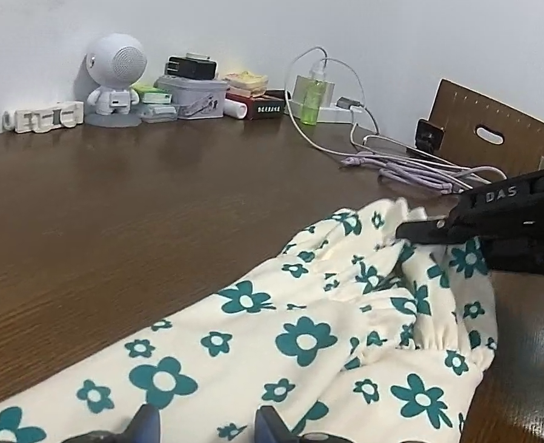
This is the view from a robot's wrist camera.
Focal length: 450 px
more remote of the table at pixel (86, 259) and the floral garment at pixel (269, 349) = The table.
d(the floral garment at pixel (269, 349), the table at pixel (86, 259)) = 15 cm.
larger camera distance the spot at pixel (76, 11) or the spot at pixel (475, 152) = The spot at pixel (475, 152).
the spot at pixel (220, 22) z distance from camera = 78 cm.
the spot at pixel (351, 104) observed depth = 98 cm.
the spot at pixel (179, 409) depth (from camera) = 16 cm.
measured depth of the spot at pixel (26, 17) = 49 cm.
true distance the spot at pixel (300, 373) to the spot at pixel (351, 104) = 88 cm.
